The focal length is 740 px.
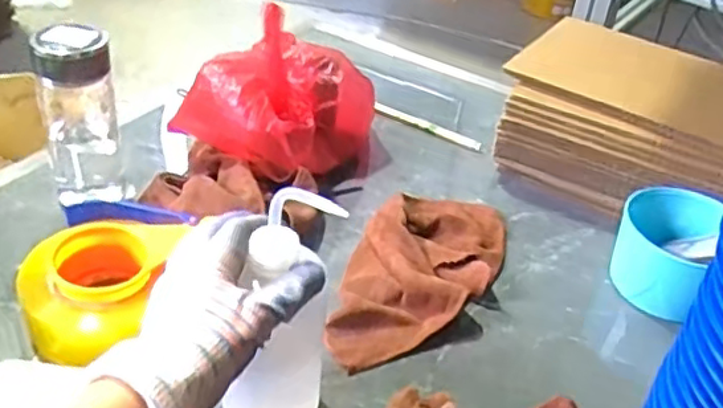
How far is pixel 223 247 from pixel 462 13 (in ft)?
7.157

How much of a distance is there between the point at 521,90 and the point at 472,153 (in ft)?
0.392

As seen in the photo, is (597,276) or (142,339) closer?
(142,339)

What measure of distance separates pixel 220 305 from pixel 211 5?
6.454ft

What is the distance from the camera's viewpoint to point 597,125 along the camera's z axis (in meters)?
0.753

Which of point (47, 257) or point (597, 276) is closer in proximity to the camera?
point (47, 257)

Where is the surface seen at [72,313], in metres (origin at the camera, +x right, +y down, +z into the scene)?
(-0.229, 0.087, 0.585)

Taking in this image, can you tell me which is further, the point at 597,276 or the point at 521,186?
the point at 521,186

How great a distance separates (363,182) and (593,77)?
0.271 meters

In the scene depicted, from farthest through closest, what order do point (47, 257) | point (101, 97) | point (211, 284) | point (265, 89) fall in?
point (265, 89), point (101, 97), point (47, 257), point (211, 284)

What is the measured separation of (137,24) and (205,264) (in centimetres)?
182.4

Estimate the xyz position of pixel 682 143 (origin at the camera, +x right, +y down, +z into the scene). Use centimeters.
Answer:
(31.3, -5.9, 71.8)

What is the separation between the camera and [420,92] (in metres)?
1.058

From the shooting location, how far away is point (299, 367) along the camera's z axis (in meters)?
0.538

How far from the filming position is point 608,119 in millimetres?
748

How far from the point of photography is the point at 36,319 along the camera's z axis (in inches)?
22.47

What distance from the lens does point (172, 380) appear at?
14.40 inches

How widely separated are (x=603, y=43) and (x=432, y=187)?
0.266 metres

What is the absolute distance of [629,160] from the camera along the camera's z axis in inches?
29.31

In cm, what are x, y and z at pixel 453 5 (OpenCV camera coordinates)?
(31.4, -67.6, 251.7)

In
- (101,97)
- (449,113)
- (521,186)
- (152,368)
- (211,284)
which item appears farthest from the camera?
(449,113)

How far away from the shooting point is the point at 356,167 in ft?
2.804

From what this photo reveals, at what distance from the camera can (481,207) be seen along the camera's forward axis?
0.776m
